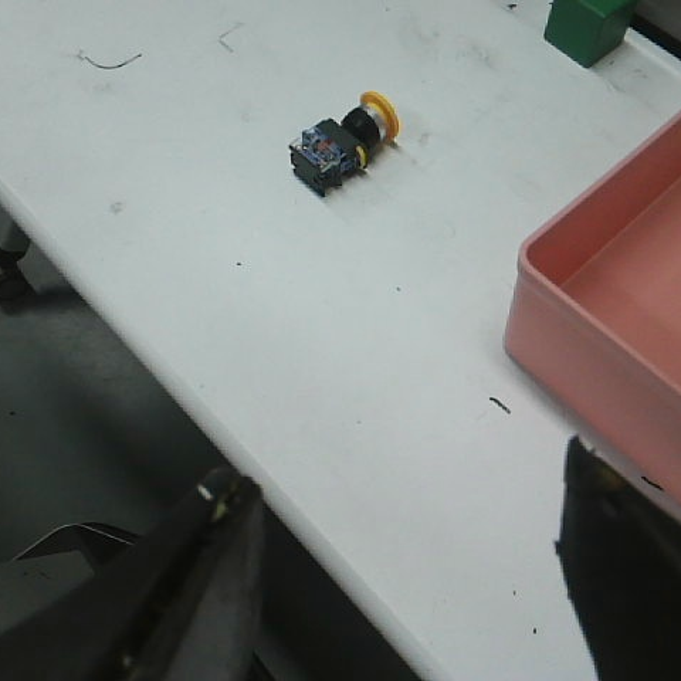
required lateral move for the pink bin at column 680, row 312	right
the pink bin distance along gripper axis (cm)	34.1
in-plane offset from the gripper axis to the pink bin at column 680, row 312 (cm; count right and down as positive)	[18.3, 8.5]
